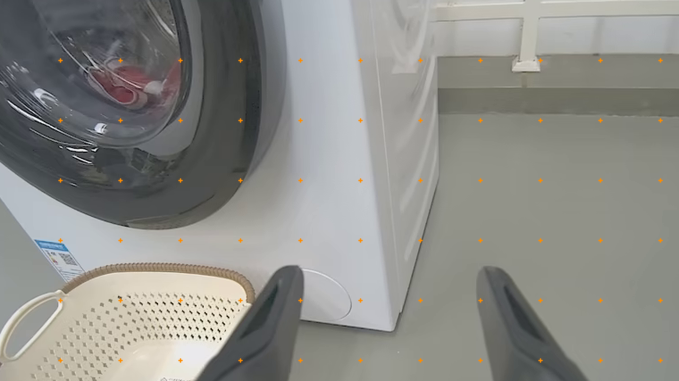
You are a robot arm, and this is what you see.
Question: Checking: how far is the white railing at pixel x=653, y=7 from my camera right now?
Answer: 93.7 centimetres

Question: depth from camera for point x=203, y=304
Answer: 60.3 centimetres

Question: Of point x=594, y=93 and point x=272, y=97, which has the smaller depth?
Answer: Point x=272, y=97

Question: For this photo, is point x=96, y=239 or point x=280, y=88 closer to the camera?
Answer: Point x=280, y=88

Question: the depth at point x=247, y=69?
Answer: 36.2 centimetres

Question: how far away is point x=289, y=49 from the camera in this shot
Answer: 38.6 centimetres

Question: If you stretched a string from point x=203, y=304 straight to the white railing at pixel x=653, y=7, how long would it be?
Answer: 111.3 centimetres

